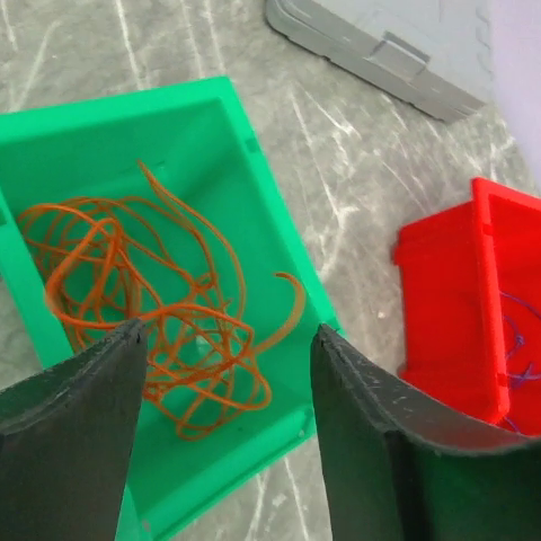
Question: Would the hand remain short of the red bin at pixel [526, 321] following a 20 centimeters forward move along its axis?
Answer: no

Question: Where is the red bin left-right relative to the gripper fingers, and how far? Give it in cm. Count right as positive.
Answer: 21.6

